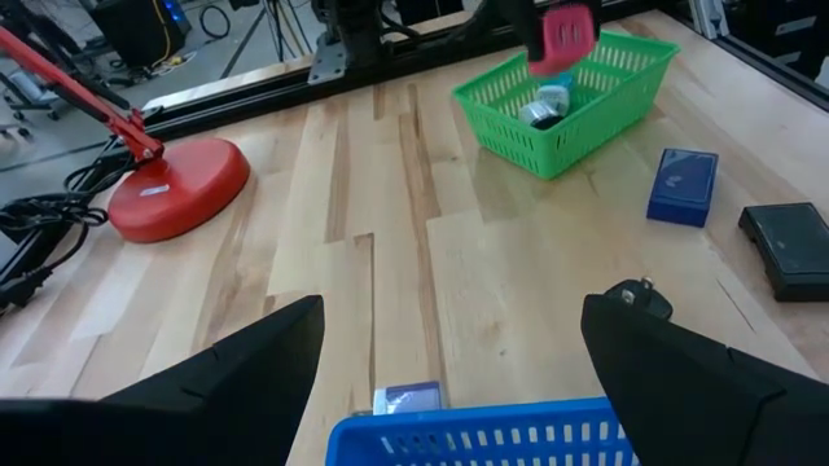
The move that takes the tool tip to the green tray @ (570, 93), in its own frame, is fourteen centimetres right, five centimetres up and thirty-three centimetres forward.
